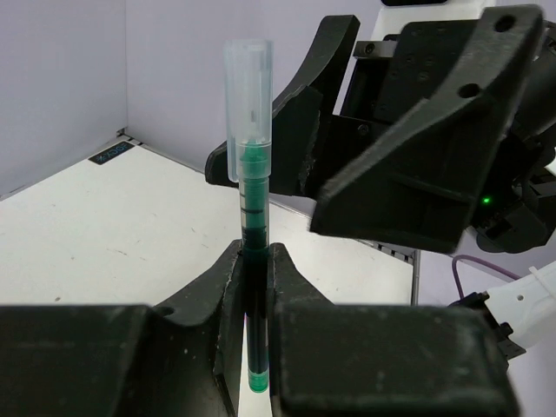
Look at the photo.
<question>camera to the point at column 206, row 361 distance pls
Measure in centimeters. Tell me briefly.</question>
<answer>Looks like 5.4 cm.</answer>
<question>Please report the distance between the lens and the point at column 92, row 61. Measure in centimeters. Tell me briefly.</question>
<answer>66.8 cm.</answer>
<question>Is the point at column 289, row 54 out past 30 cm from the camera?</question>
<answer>Yes.</answer>
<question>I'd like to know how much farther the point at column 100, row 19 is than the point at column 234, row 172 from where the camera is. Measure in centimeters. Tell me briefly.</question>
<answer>53.4 cm, approximately.</answer>
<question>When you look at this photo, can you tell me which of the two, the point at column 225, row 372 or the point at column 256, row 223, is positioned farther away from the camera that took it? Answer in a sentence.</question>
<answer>It would be the point at column 256, row 223.</answer>
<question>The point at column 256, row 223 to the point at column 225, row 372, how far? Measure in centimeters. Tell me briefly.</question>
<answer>5.6 cm</answer>
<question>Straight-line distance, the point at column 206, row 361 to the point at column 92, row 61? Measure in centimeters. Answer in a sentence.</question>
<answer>My estimate is 77.4 cm.</answer>
